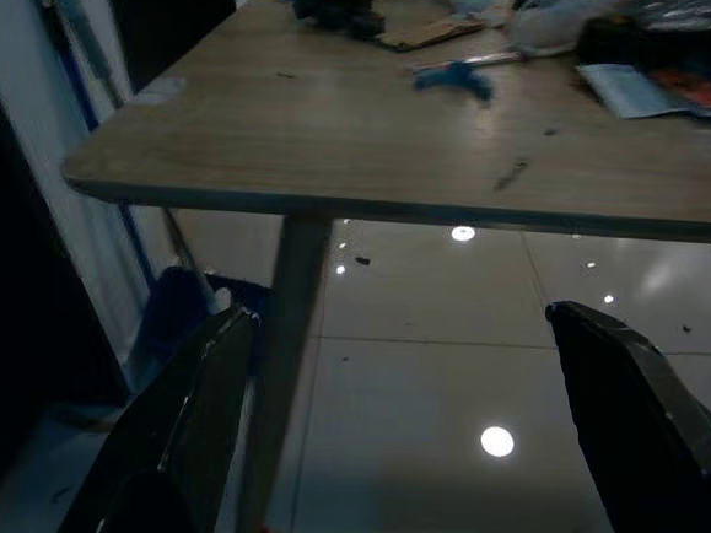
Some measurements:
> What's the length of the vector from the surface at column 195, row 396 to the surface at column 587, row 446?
6.7 cm
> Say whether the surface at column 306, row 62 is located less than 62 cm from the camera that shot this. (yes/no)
yes
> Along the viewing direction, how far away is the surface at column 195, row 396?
7.7 cm
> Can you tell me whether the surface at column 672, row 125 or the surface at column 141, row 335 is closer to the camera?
the surface at column 672, row 125
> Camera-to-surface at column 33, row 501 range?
90.8 cm
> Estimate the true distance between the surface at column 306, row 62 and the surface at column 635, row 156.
29.8 cm
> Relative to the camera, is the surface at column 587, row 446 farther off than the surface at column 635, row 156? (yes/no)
no
